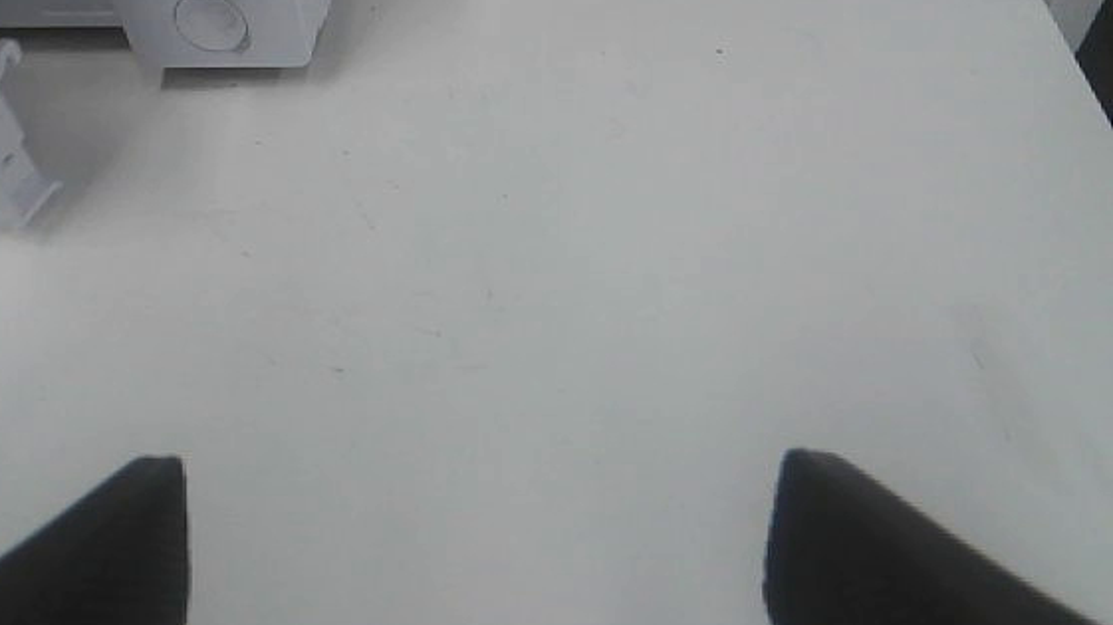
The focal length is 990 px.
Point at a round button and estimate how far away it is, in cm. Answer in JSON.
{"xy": [211, 22], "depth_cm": 50.1}
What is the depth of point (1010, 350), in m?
0.413
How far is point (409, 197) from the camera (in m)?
0.482
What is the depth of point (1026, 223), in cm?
45.6
